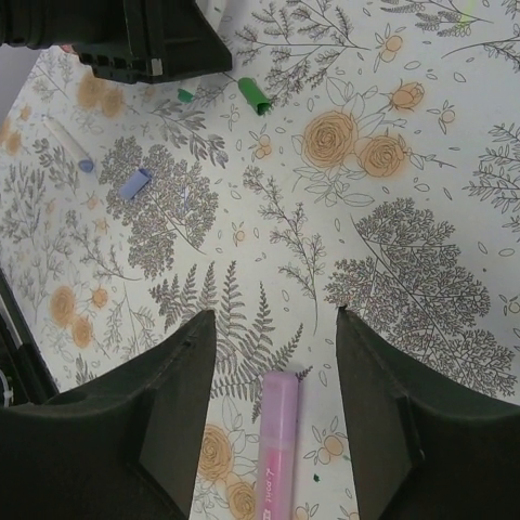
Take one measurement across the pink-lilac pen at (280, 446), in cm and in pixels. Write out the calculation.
Actual span ≈ 2.3 cm
Edges: (259, 445), (295, 447)
Span in the image = sqrt((295 - 259)^2 + (447 - 445)^2) = 36 px
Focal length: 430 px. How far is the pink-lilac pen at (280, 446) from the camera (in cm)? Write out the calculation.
Depth = focal length * actual span / span in the image = 430 * 2.3 / 36 = 27.5 cm
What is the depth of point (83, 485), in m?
0.056
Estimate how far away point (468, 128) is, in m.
0.243
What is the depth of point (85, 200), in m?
0.413
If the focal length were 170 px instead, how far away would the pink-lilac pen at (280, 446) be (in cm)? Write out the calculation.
Depth = focal length * actual span / span in the image = 170 * 2.3 / 36 = 10.9 cm
